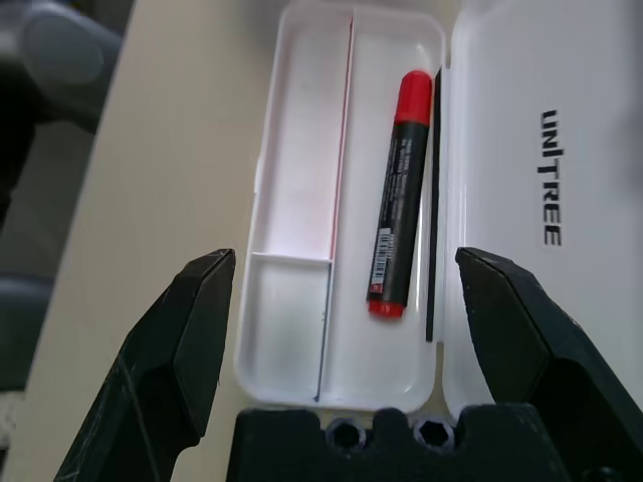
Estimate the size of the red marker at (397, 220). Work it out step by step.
True size ≈ 12.6 cm
Edges: (385, 317), (416, 70)
Apparent size = √((416 - 385)² + (317 - 70)²) = 249 px
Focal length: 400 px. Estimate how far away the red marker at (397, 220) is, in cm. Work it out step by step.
Distance from the camera = focal length × true size / apparent size = 400 × 12.6 / 249 = 20.2 cm
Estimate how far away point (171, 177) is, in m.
0.204
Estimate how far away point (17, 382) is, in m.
0.329
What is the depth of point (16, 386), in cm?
33.1
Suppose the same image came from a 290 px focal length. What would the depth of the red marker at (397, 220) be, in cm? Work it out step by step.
Distance from the camera = focal length × true size / apparent size = 290 × 12.6 / 249 = 14.7 cm
